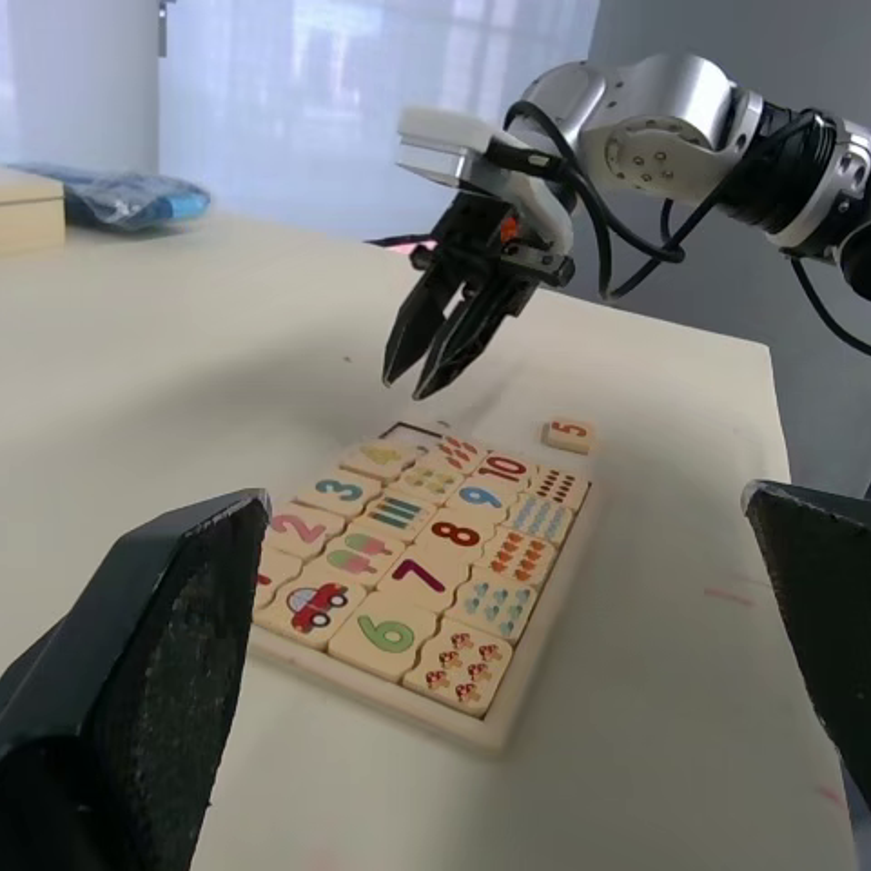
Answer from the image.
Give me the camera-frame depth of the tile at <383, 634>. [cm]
24.5 cm
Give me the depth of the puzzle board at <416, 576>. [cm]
27.6 cm
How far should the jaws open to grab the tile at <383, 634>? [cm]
2.6 cm
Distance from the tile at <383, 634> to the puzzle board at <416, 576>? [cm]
3.6 cm
